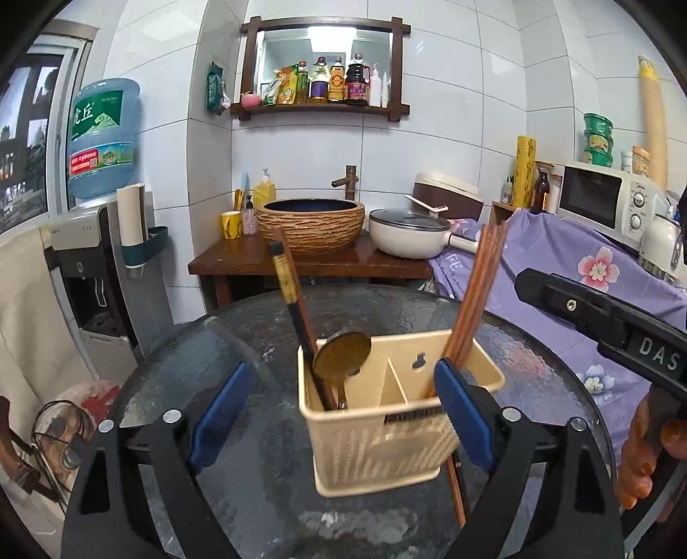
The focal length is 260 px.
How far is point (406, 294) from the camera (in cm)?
62.9
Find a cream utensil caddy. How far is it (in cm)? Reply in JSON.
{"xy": [378, 447], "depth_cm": 16.1}
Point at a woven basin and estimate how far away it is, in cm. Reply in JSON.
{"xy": [311, 224], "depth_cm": 76.0}
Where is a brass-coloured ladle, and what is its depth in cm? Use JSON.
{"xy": [341, 357], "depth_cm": 18.7}
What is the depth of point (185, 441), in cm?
6.3
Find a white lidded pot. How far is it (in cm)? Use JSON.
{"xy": [408, 237], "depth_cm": 77.3}
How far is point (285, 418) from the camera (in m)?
0.300
